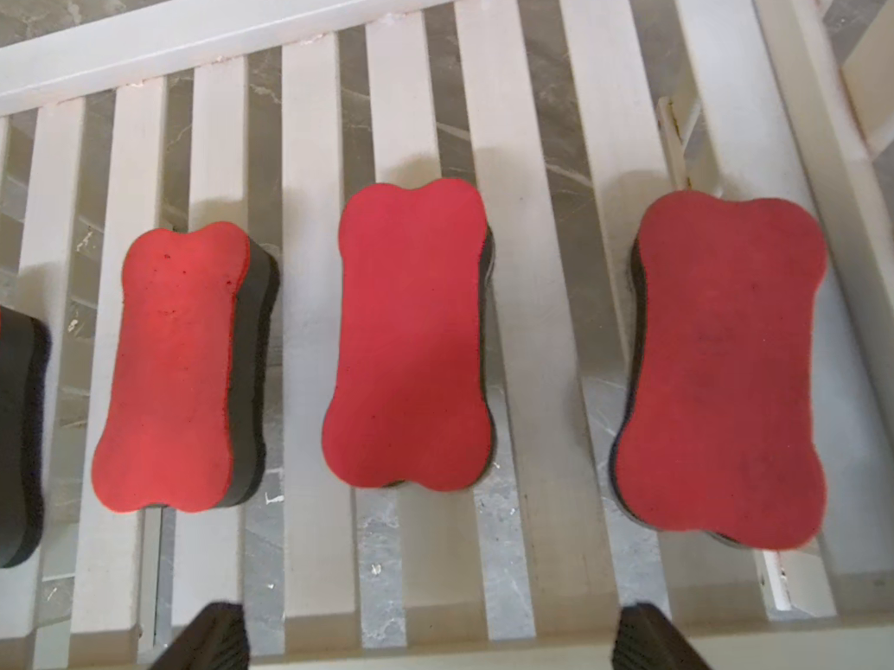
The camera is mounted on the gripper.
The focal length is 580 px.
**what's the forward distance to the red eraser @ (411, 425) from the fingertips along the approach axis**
4.4 centimetres.

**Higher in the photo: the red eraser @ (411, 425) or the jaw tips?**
The red eraser @ (411, 425).

